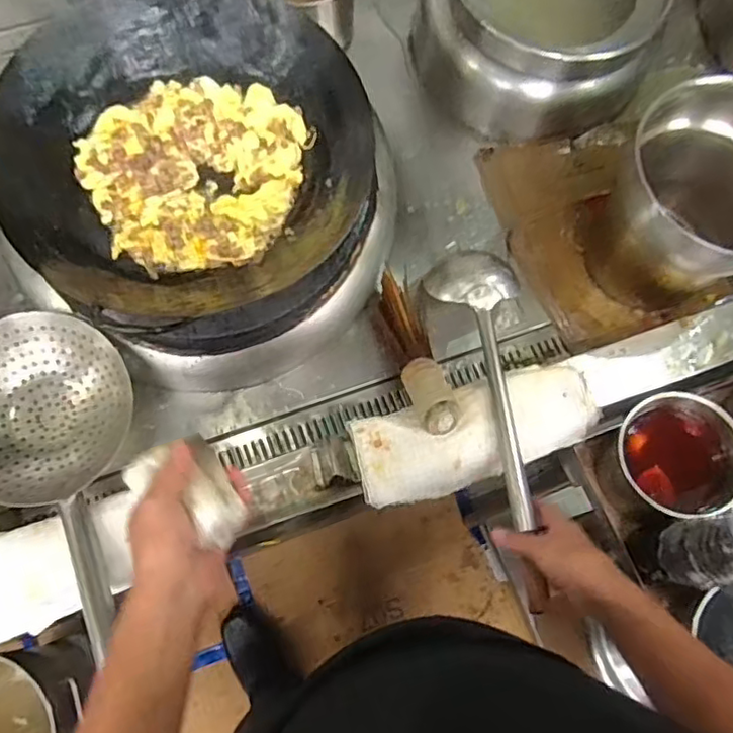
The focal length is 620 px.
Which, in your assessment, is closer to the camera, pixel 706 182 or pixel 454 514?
pixel 706 182

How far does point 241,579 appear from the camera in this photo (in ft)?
5.121

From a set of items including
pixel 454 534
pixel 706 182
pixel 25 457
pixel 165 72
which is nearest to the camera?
pixel 25 457

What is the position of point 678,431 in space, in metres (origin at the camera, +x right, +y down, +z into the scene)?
(0.411, 0.090, 0.829)

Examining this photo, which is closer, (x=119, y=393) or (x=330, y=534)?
(x=119, y=393)

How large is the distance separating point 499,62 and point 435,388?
0.552 meters

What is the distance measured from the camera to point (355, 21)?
110.4 centimetres

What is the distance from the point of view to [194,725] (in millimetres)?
1402

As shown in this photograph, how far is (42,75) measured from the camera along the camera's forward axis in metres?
0.796

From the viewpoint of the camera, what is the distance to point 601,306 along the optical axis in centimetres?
96.7

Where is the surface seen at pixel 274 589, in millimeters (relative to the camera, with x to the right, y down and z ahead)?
(-243, 593, 1571)

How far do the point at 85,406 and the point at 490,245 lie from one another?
65.2 cm

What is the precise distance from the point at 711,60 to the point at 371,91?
1.952ft

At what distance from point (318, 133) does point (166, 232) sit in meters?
0.236

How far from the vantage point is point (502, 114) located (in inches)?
41.83

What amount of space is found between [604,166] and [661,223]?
32.1cm

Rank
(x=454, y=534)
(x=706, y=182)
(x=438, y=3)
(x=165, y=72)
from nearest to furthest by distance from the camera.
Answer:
(x=165, y=72), (x=438, y=3), (x=706, y=182), (x=454, y=534)

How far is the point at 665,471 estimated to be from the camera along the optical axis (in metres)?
0.825

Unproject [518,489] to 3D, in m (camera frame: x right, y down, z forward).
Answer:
(0.188, 0.158, 0.768)

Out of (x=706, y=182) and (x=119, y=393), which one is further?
(x=706, y=182)

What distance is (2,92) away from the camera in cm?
76.3

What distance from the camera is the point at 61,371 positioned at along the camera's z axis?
2.635 feet

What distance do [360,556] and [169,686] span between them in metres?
1.185
